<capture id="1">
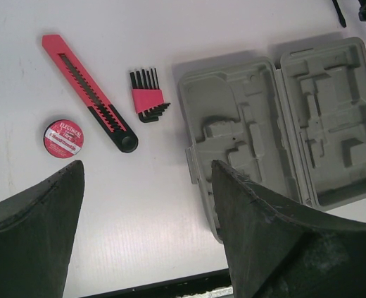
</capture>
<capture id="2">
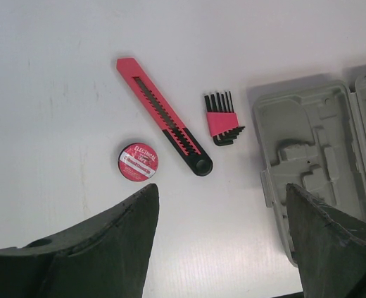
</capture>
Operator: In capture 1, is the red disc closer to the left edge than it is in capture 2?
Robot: yes
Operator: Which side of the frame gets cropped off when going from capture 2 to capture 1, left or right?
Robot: left
